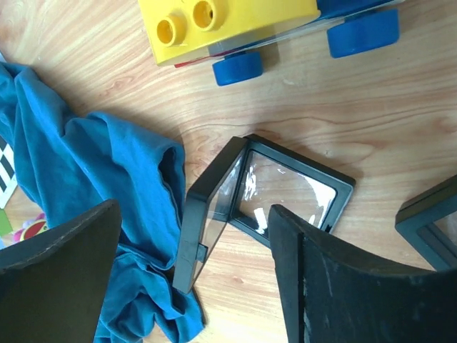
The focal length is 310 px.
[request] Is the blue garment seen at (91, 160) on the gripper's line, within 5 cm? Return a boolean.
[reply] False
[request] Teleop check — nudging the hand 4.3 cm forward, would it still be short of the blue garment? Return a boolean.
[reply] True
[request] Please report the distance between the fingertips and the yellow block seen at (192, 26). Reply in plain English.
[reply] From the end effector fingertips to the yellow block seen at (192, 26) it is 8.3 cm.
